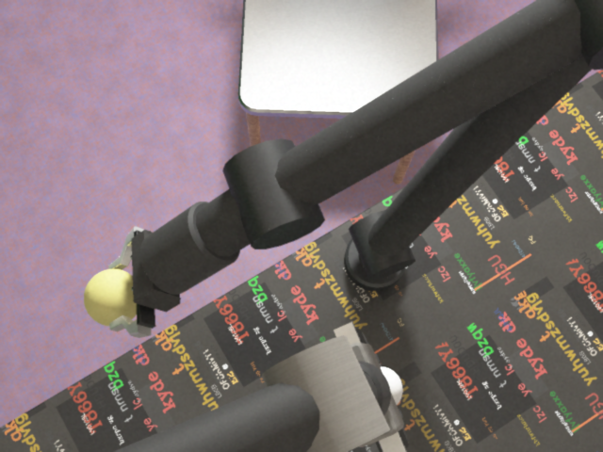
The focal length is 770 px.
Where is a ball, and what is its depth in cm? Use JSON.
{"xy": [109, 297], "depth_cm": 74.1}
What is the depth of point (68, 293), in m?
2.02
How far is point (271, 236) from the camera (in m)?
0.64
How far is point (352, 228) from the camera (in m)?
1.00
